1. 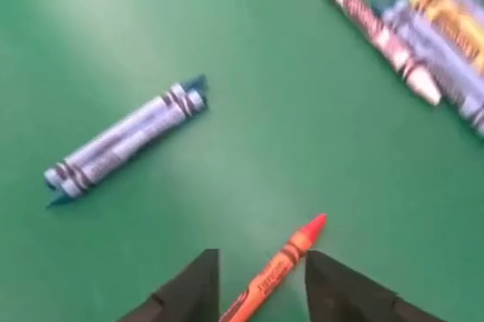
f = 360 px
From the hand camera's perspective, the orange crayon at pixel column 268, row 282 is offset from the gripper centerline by 2.7 cm down.
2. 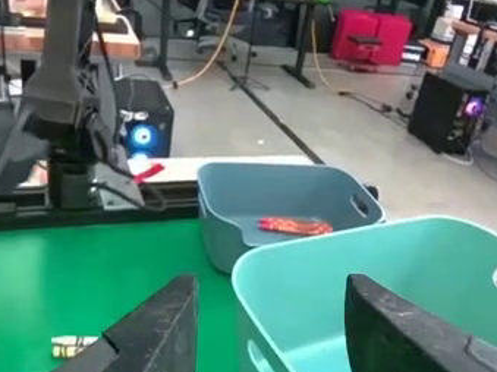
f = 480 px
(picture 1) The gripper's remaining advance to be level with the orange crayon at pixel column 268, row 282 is 3.3 cm.
